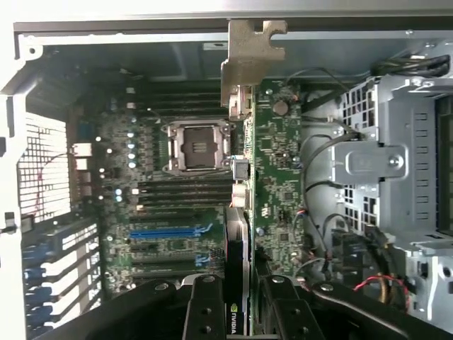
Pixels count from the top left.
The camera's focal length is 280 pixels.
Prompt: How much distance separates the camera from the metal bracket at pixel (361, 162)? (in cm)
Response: Approximately 31.3 centimeters

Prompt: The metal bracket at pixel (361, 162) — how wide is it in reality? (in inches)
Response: Approximately 1.8 inches

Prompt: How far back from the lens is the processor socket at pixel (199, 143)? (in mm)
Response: Approximately 385 millimeters

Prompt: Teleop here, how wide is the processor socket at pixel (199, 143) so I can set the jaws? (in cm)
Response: Approximately 8.3 centimeters

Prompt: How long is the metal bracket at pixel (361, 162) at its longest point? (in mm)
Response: Approximately 84 millimeters

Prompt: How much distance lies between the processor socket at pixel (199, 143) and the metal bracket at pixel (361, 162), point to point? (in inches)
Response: Approximately 8.1 inches

